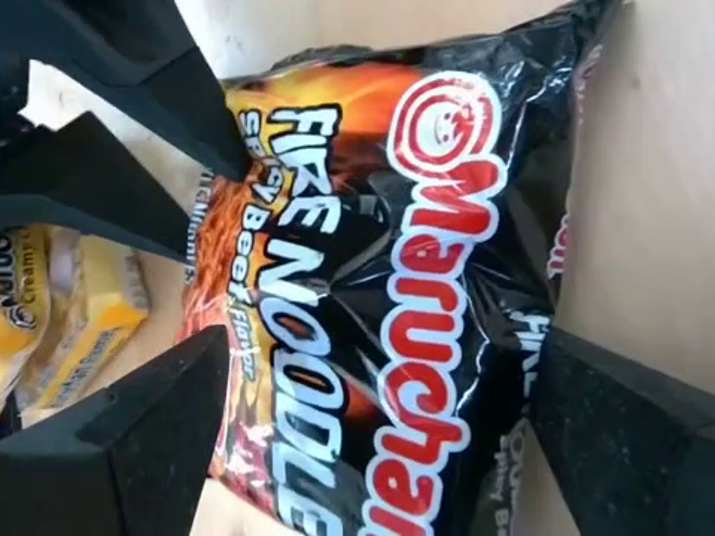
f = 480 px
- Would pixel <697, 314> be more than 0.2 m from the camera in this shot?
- Nope.
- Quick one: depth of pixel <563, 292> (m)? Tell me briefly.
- Measured from the camera, pixel <563, 292> is 0.102 m away.
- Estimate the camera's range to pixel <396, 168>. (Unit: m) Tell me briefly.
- Measured from the camera, pixel <396, 168> is 0.090 m away.
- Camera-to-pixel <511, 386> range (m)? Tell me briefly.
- The depth of pixel <511, 386> is 0.087 m.
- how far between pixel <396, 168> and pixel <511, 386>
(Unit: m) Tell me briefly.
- The distance separating pixel <396, 168> and pixel <511, 386> is roughly 0.043 m.
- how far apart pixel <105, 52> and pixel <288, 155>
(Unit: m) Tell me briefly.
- As the crow flies, pixel <105, 52> to pixel <288, 155> is 0.045 m.
